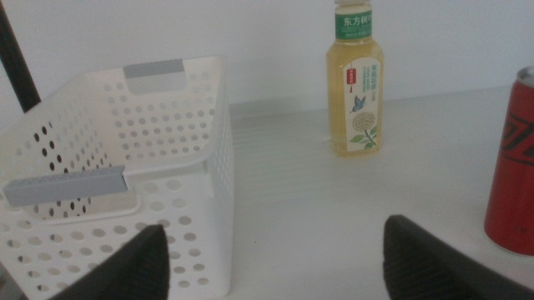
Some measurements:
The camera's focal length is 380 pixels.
Taking the gripper as zero, is the bottle located at (355, 57)'s sideways error toward the camera's right or left?
Answer: Right.
Is the bottle located at (355, 57) closer to the left or right edge of the photo?
Answer: Right.
